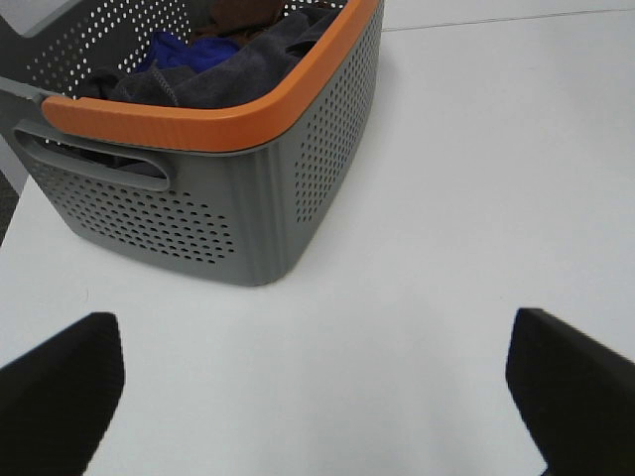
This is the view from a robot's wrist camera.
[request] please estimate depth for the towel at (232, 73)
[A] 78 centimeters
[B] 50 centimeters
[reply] B
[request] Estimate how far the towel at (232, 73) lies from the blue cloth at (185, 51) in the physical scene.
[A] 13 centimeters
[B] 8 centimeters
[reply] B
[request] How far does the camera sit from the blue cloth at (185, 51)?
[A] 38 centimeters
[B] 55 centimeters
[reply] B
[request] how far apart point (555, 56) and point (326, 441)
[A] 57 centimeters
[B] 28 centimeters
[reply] A
